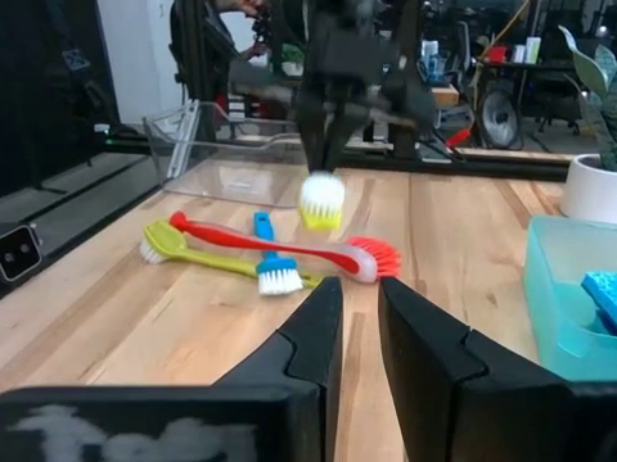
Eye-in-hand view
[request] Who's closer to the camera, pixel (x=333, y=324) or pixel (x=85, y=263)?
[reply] pixel (x=333, y=324)
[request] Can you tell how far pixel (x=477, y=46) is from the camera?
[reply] 359.7 cm
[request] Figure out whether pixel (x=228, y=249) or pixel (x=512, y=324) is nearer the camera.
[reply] pixel (x=512, y=324)
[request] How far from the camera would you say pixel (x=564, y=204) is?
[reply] 57.0 cm
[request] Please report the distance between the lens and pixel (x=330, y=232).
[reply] 51.3 cm
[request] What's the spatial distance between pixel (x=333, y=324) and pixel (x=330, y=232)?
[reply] 43.6 cm
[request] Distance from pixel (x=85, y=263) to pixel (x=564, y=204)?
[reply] 61.3 cm
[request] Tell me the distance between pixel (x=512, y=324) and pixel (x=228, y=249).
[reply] 29.9 cm
